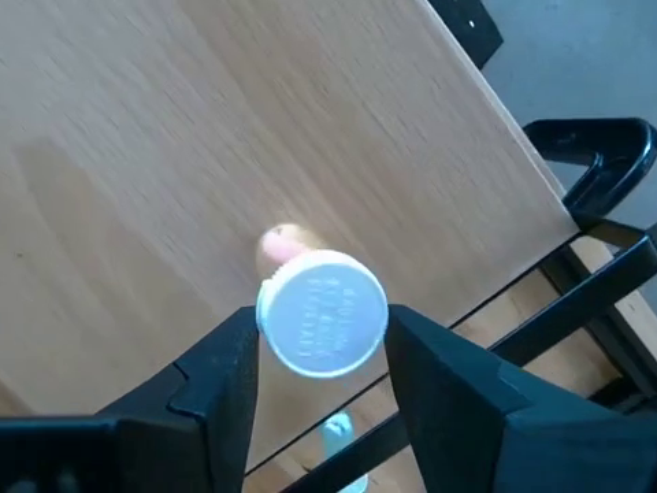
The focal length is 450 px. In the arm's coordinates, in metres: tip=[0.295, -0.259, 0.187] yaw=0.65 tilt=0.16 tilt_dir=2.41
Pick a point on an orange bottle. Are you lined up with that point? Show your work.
Orange bottle: at (318, 314)
Spot straight below the gripper: (330, 323)
Error right in the image: about -0.004 m
Error up in the image: about 0.007 m
Image right, in the arm's axes = (cos(yaw), sin(yaw)) = (cos(0.65), sin(0.65)) = (0.796, 0.605)
Image up, in the arm's axes = (-sin(yaw), cos(yaw)) = (-0.605, 0.796)
Move = error right * image right + error up * image up = -0.004 * (0.796, 0.605) + 0.007 * (-0.605, 0.796) = (-0.007, 0.003) m
Target = tip + move = (0.295, -0.259) + (-0.007, 0.003) = (0.288, -0.256) m
Distance to move = sqrt((-0.007)^2 + 0.003^2) = 0.008 m
Lined up (within 0.02 m)? 0.008 < 0.02, so yes
